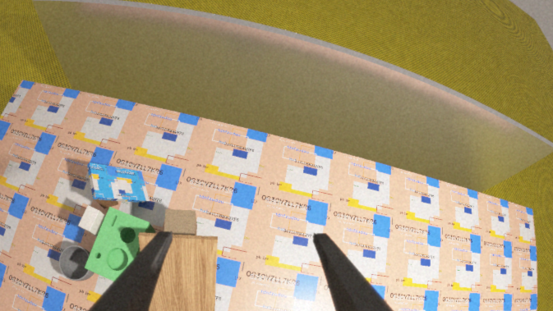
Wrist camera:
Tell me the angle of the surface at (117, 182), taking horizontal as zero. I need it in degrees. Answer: roughly 51 degrees
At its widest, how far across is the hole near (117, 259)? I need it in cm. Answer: roughly 4.1cm
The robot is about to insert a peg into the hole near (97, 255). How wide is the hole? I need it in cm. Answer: roughly 1.2cm
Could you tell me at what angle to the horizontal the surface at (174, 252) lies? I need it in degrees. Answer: roughly 46 degrees
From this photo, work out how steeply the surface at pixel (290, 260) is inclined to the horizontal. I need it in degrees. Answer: roughly 0 degrees
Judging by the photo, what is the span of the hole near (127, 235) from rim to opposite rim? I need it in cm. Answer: roughly 2.9cm
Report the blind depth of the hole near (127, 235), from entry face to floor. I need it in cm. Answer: roughly 3.8cm
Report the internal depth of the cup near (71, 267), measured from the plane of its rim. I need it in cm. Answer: roughly 4.5cm
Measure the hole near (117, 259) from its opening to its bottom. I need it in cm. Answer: roughly 1.5cm
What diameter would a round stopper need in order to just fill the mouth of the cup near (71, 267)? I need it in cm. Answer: roughly 6.4cm
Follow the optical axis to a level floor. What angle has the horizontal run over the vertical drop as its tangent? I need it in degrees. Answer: roughly 29 degrees
